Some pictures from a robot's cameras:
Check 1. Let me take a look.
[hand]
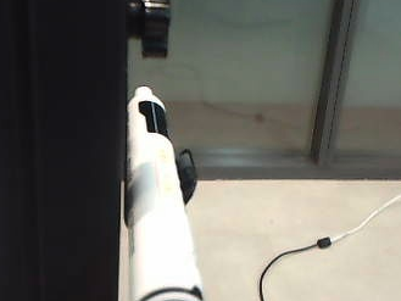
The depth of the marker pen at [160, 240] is 12.8 centimetres.
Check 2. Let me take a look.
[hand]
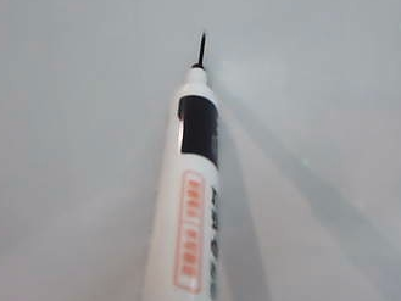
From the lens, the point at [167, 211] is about 11.8 centimetres away.
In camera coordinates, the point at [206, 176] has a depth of 13.0 centimetres.
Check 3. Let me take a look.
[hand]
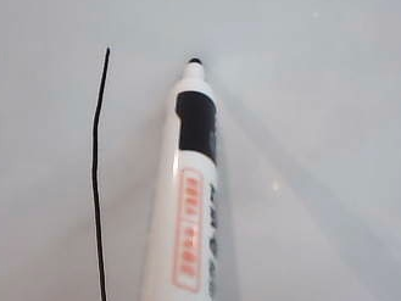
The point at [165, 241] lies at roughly 10.9 centimetres from the camera.
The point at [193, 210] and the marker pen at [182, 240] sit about 1.1 centimetres from each other.
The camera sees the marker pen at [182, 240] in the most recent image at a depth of 10.9 centimetres.
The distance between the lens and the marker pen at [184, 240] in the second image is 11.0 centimetres.
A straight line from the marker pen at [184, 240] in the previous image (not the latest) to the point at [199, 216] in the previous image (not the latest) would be 0.9 centimetres long.
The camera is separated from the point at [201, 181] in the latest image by 12.8 centimetres.
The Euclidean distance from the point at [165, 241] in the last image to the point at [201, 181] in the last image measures 2.3 centimetres.
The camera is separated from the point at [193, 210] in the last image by 11.9 centimetres.
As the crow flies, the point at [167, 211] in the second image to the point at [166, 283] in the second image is 2.1 centimetres.
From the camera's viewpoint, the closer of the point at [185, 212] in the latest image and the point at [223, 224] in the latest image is the point at [185, 212] in the latest image.
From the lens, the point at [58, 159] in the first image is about 13.7 centimetres away.
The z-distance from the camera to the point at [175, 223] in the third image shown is 11.4 centimetres.
